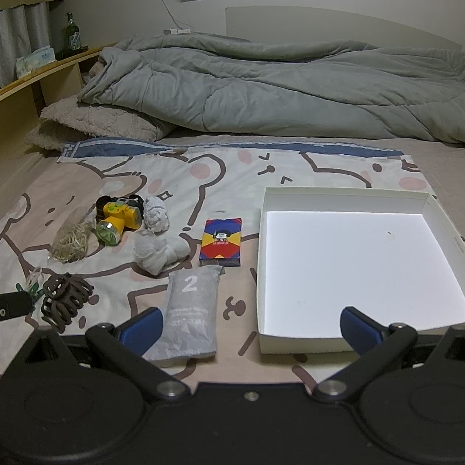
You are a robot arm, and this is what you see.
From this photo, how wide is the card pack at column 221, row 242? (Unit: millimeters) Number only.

61

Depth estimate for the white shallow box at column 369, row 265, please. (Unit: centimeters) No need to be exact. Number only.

38

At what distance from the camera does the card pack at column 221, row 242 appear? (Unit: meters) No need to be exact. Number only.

0.41

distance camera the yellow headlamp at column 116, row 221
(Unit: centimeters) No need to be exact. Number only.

45

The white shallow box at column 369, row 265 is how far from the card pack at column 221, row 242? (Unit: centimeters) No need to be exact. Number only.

23

